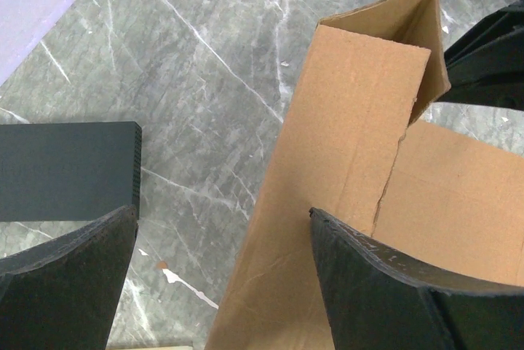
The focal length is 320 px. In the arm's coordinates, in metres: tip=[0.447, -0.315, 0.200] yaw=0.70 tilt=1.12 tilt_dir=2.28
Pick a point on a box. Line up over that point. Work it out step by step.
Box: at (429, 189)
Going straight down, the gripper lands at: (232, 233)
Offset right in the image ~ 0.208 m
Offset up in the image ~ 0.047 m
Image right, in the arm's axes = (cos(yaw), sin(yaw)) = (cos(0.70), sin(0.70)) = (0.765, 0.644)
Image up, in the arm's axes = (-sin(yaw), cos(yaw)) = (-0.644, 0.765)
Move = offset right * image right + offset up * image up = 0.208 * (0.765, 0.644) + 0.047 * (-0.644, 0.765) = (0.129, 0.170) m
Goal = tip + move = (0.447, -0.315) + (0.129, 0.170) = (0.576, -0.145) m
Distance to move = sqrt(0.129**2 + 0.170**2) = 0.213 m
Lined up already (within 0.02 m)? 0.213 >= 0.02, so no
